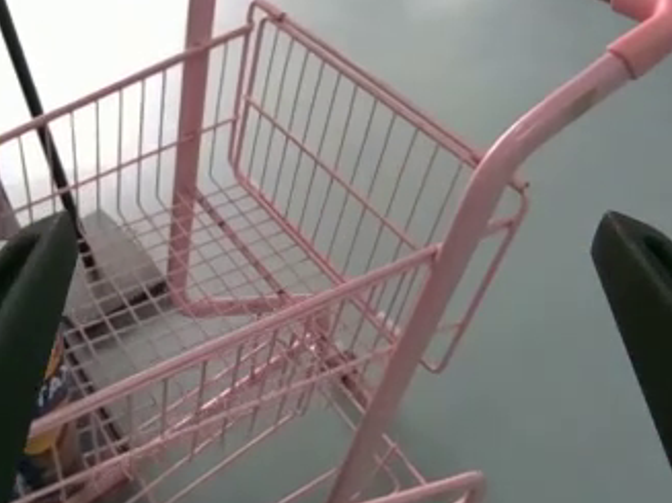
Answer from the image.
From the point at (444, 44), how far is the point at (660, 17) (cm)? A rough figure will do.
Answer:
Looks like 184 cm.
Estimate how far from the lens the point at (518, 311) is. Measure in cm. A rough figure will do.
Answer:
Close to 132 cm.
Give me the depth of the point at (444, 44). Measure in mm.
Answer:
Looks like 2167 mm.
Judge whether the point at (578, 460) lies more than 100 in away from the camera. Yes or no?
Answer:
no
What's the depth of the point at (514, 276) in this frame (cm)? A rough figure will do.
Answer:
Close to 138 cm.
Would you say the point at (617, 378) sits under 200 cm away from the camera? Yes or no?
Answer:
yes
